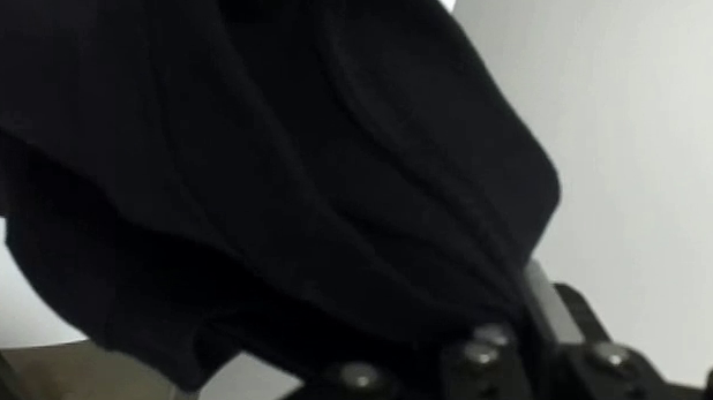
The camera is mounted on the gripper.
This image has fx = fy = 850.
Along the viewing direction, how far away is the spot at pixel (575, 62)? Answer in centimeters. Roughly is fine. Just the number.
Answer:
107
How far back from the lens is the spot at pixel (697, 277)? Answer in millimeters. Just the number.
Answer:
903
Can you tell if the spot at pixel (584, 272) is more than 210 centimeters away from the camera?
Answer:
no
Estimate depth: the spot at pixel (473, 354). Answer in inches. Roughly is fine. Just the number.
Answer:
5
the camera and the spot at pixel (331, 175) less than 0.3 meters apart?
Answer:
yes
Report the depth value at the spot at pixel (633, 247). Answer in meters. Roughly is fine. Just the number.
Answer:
0.97
